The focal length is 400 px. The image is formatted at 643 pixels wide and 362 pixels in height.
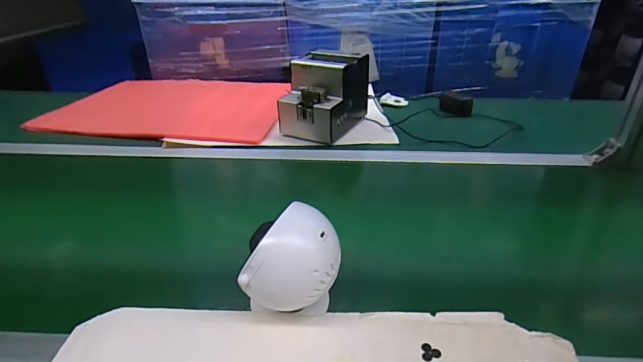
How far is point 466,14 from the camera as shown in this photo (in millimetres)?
1065

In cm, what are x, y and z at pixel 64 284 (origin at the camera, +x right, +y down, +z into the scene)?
(-77.6, 31.4, 120.1)

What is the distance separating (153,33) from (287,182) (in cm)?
58.2

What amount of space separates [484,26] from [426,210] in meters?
0.58

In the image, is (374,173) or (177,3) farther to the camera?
(374,173)

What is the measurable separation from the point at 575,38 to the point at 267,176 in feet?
3.20

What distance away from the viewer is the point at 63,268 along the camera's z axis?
1.19 meters

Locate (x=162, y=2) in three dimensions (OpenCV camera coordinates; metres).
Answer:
(-0.430, -0.481, 1.071)

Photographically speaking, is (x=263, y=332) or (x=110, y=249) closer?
(x=263, y=332)

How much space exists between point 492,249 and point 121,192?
1230mm

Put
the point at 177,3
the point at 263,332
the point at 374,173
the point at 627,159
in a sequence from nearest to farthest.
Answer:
the point at 263,332
the point at 627,159
the point at 177,3
the point at 374,173

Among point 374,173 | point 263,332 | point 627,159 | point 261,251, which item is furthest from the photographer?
point 374,173

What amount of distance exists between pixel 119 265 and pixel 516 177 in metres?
1.31

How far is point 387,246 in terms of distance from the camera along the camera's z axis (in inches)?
53.57

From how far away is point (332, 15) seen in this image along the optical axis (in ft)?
3.60

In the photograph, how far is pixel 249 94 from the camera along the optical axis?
106.6 centimetres

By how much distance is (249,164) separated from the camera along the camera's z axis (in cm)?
132.4

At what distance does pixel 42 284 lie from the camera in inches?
45.47

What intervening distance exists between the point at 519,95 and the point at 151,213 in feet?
4.05

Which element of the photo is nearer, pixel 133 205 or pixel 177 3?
pixel 177 3

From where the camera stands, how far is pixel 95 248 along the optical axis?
1269mm

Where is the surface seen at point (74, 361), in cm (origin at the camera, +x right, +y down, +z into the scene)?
(-23.5, 17.2, 37.8)

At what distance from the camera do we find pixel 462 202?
51.38 inches
